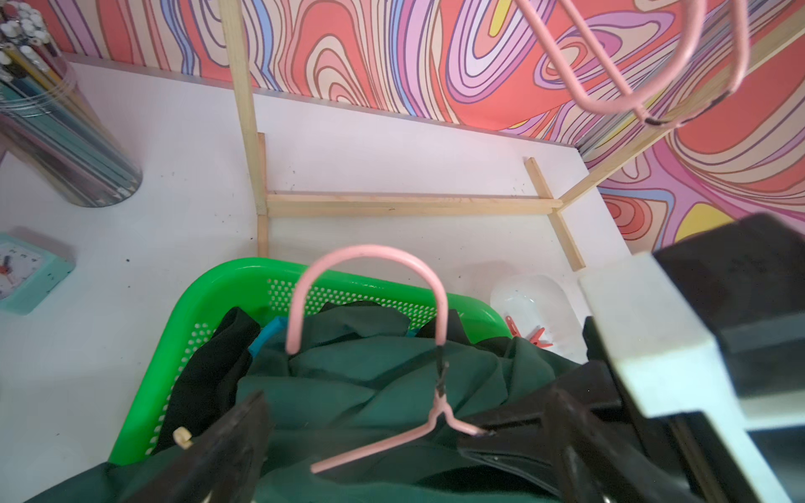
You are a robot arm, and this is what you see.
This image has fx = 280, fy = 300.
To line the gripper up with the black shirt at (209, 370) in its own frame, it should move 18.7 centimetres left and 13.3 centimetres down.
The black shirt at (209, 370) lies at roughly 27.0 centimetres from the camera.
